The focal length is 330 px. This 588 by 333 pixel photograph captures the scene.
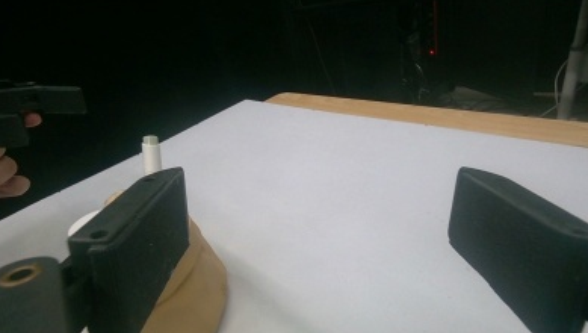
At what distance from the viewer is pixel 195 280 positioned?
0.208 m

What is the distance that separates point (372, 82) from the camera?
1571 millimetres

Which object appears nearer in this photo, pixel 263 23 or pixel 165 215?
pixel 165 215

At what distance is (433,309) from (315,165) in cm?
22.2

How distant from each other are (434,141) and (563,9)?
1582 mm

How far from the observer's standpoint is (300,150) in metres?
0.451

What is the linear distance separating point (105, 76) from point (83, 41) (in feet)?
0.359

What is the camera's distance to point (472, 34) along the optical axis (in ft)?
5.898

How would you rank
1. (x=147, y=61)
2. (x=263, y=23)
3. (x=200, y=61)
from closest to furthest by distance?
1. (x=147, y=61)
2. (x=200, y=61)
3. (x=263, y=23)

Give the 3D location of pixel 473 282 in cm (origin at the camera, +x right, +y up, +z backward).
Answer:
(12.1, -7.8, -22.5)

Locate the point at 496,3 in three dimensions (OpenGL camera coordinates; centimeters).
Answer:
(98.6, 79.3, -161.2)

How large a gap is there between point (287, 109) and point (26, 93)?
39.0 centimetres

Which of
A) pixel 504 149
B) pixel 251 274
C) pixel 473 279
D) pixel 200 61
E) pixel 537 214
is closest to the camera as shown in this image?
pixel 537 214

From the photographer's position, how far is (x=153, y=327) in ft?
0.633

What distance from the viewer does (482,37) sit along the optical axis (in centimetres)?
174.5

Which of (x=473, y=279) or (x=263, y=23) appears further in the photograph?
(x=263, y=23)

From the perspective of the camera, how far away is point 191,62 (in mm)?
1202

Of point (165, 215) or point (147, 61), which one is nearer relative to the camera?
point (165, 215)

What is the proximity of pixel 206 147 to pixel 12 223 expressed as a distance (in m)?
0.279

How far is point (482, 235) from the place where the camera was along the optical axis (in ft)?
0.276

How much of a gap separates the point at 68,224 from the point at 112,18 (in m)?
0.826

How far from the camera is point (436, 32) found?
198.0 cm

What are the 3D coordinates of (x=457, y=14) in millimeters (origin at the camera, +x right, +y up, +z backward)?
(905, 844, -1830)
